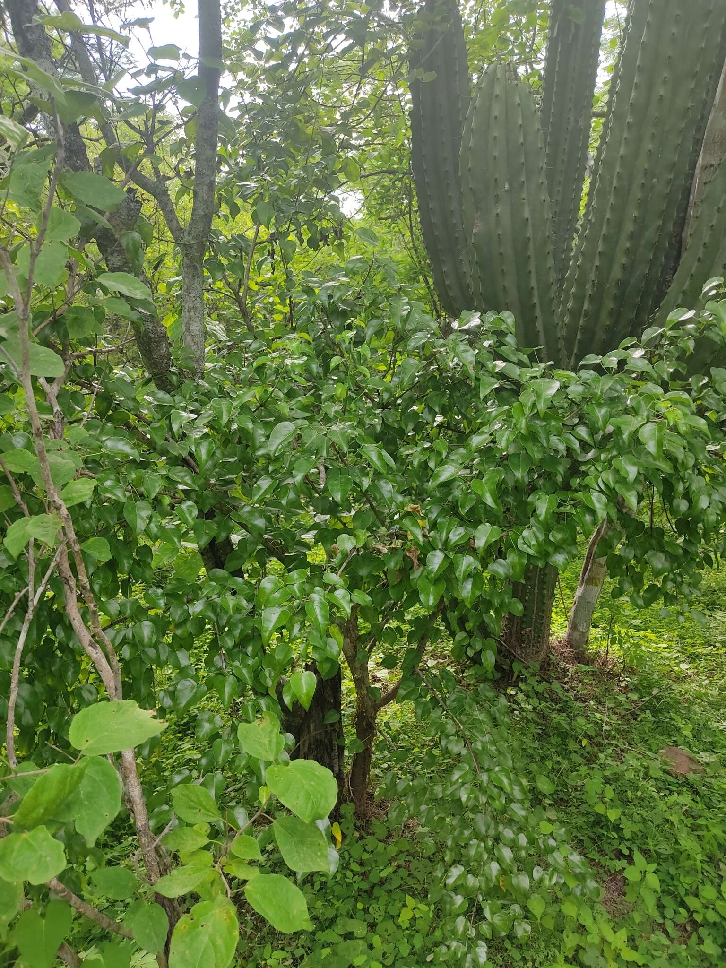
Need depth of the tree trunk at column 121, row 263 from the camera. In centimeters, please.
Approximately 208 cm.

